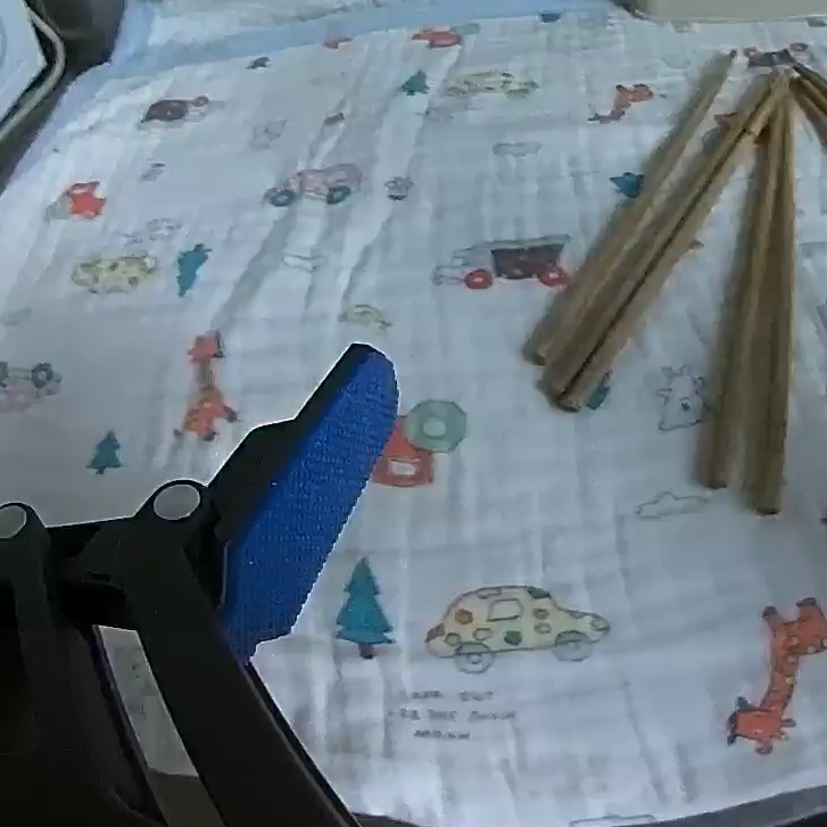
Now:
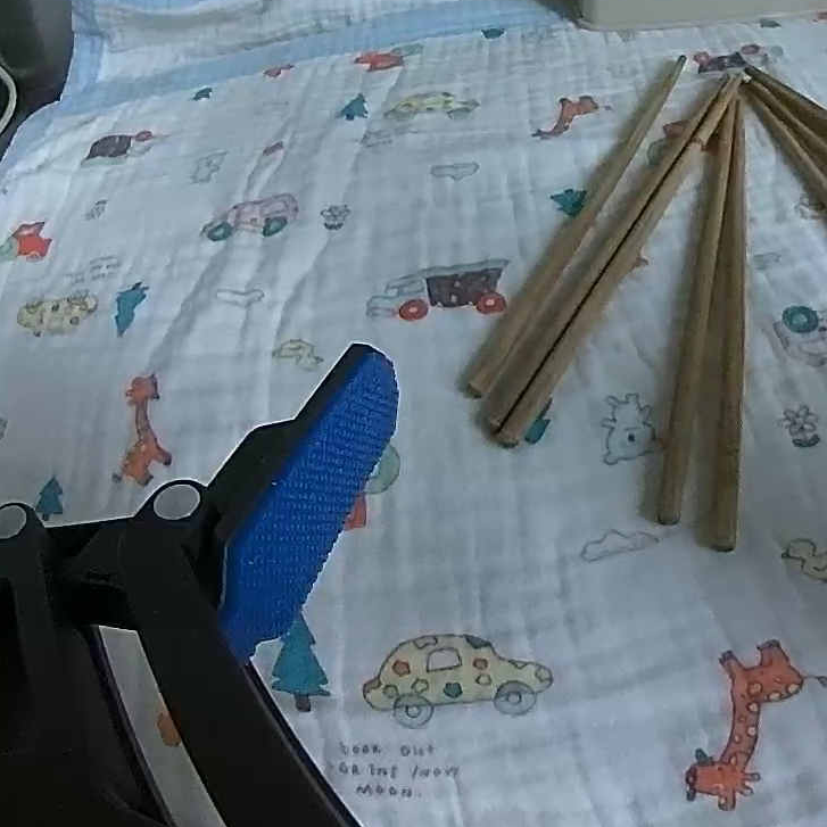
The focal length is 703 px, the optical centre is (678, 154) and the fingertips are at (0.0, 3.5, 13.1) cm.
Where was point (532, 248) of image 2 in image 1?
[593, 226]
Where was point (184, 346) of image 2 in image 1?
[249, 308]
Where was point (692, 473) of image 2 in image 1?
[741, 443]
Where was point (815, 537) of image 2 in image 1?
out of view
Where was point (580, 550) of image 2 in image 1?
[636, 509]
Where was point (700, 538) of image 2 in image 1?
[747, 502]
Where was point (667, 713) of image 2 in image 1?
[712, 664]
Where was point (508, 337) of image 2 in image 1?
[570, 309]
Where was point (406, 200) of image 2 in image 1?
[469, 175]
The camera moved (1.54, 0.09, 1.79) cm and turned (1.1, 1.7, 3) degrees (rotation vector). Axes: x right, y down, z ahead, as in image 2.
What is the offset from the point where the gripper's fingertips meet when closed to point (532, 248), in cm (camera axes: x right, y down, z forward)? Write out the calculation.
In image 1: (593, 226)
Lens distortion: small
Corrected for the turn = (593, 226) rotated by (-1.1, -1.7, -3) degrees = (576, 245)
Parallax in x = 576 - 532 = 44 px
Pixels from centre = 576 - 678 = -102 px
Depth = (focal length · move right - pixels from centre · move ahead) / parallax = (703 · 1.54 - (-102) · 1.79) / 44 = (1082.62 - (-182.58)) / 44 = 1265.2 / 44 = 28.8 cm
Right of the camera = (x - centre x) · depth / focal length = (532 - 678) · 28.8 / 703 = -6.0 cm
Down from the camera = (y - centre y) · depth / focal length = (248 - 154) · 28.8 / 703 = 3.9 cm
Offset = (right, down, depth) - fingertips = (-6.0, 3.9, 28.8) - (0.0, 3.5, 13.1) = (-6.0, 0.4, 15.7) cm
Between the fingers? no
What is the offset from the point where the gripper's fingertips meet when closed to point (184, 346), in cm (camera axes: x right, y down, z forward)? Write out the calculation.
In image 1: (249, 308)
Lens distortion: too large to triangulate
Estimated depth ≈ 21.8 cm
Right of the camera ≈ -19.4 cm
Down from the camera ≈ 7.5 cm
Offset = (right, down, depth) - fingertips = (-19.4, 7.5, 21.8) - (0.0, 3.5, 13.1) = (-19.4, 4.0, 8.7) cm
Between the fingers? no
